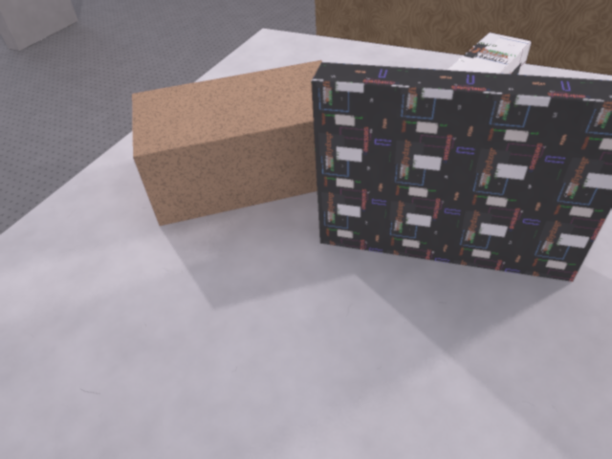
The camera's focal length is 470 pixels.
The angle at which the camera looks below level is 44 degrees.
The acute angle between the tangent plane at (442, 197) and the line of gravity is 0 degrees.
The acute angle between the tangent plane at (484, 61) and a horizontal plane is 0 degrees.
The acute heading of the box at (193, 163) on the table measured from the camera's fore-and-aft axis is 78 degrees.
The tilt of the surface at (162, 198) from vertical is 0 degrees.
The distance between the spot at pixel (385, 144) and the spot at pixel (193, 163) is 19.9cm.
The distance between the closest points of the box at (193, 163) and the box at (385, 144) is 5.2cm.
